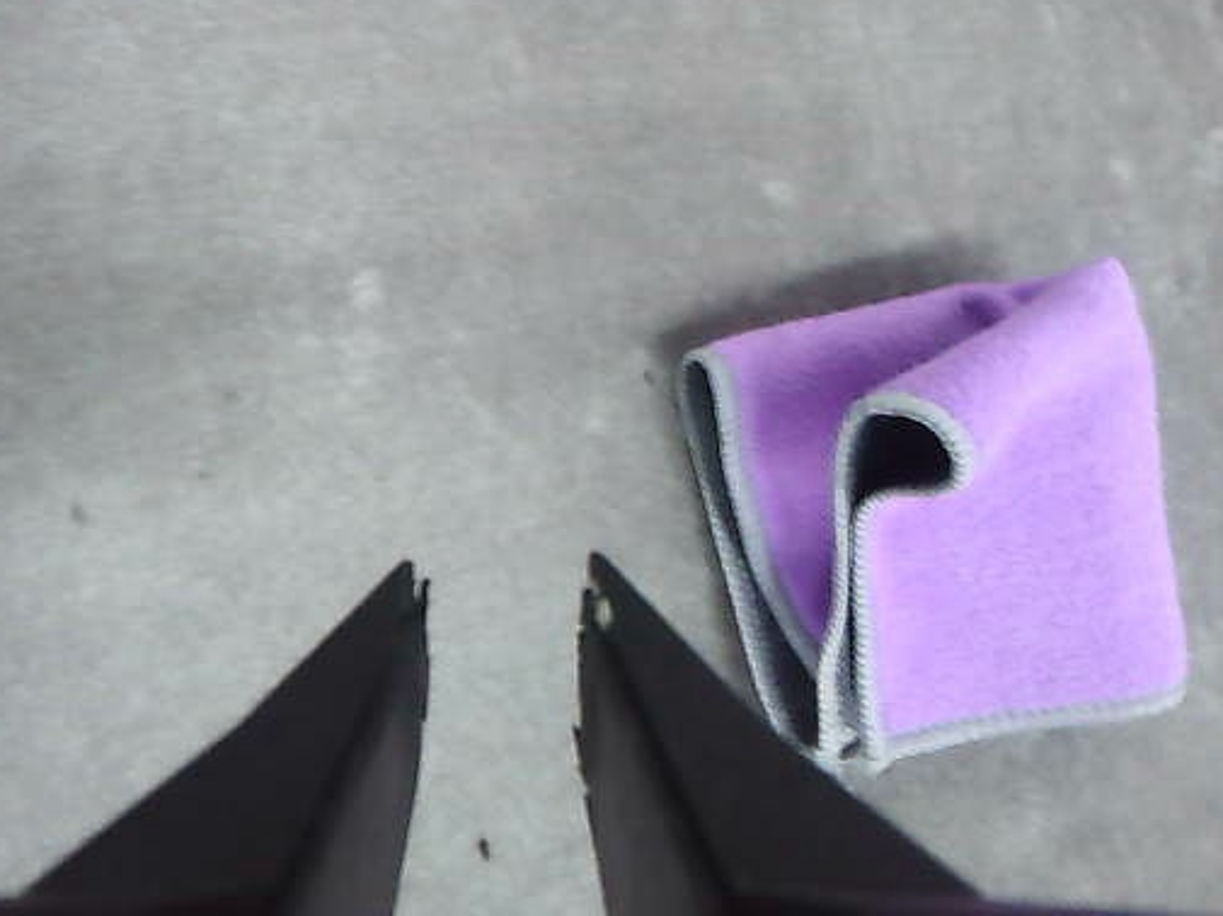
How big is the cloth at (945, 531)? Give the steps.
Real size ≈ 12.1 cm
Endpoints: (899, 299), (986, 736)
Apparent size = √((986 - 899)² + (736 - 299)²) = 446 px
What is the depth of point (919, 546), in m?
0.300
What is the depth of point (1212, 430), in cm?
35.9
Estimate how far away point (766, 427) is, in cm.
29.1
